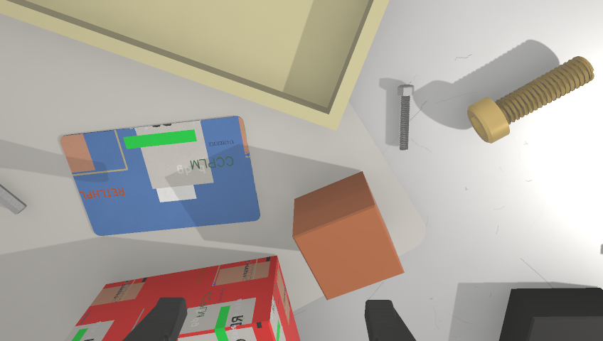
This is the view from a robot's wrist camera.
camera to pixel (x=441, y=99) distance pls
Seen from the camera, pixel (x=441, y=99) lies at a depth of 16.7 cm.
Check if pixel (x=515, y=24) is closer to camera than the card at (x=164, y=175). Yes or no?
yes
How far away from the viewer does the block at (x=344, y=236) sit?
In camera coordinates, the block at (x=344, y=236) has a depth of 15.2 cm.
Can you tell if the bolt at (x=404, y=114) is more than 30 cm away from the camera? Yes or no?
no
